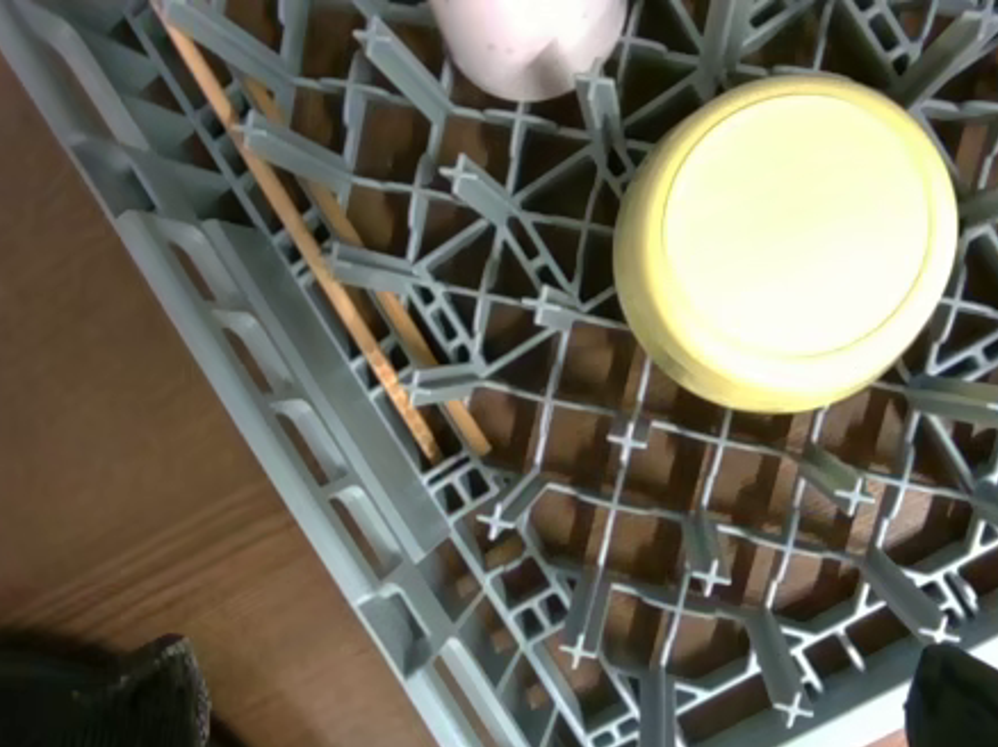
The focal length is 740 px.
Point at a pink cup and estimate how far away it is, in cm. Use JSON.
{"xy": [525, 44], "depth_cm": 26.4}
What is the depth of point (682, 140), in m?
0.235
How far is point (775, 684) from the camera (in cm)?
28.0
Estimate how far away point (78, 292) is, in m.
0.375
